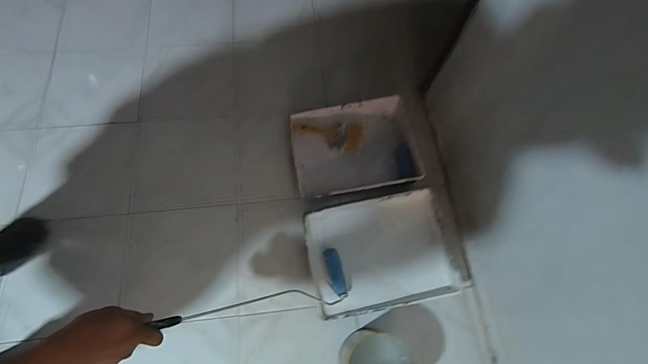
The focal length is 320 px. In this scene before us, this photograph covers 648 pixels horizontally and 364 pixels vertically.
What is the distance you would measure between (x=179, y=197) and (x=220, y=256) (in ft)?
0.746

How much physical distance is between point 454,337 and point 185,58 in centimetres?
124.4

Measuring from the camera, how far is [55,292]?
2.782ft

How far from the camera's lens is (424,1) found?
137.7 centimetres

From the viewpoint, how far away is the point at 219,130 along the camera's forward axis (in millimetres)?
1056

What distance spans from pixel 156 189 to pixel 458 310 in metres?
0.936

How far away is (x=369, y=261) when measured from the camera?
2.867ft

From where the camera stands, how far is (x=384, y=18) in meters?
1.452

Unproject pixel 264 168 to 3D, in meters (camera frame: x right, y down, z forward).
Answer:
(-0.188, -0.043, 1.006)

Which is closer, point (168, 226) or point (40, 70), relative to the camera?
point (168, 226)

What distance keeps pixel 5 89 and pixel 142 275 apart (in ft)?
2.873

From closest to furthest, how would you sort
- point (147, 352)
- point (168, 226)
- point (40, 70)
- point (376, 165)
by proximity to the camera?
1. point (147, 352)
2. point (168, 226)
3. point (376, 165)
4. point (40, 70)

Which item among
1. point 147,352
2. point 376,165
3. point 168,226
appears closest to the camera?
point 147,352

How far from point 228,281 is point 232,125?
503 millimetres

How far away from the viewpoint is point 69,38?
1.151 metres

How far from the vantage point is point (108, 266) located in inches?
33.80

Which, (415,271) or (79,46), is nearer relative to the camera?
(415,271)

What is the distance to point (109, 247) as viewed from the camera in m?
0.882

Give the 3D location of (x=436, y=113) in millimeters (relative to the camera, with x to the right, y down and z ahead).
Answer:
(373, -227, 1058)

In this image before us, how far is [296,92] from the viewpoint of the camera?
1.094 m

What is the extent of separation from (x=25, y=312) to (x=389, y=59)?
131.3 cm

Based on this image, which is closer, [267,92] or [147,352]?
[147,352]

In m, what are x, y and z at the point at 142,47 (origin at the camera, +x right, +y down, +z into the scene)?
(-0.659, -0.488, 1.161)
